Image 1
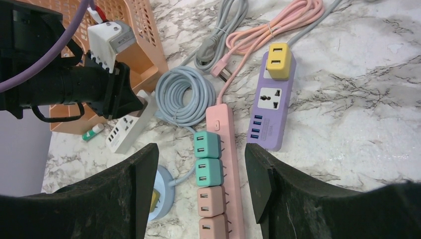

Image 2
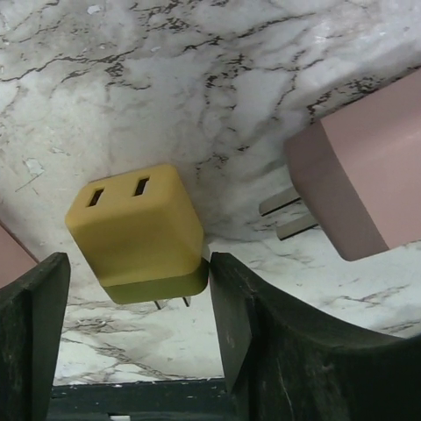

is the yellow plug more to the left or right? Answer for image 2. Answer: left
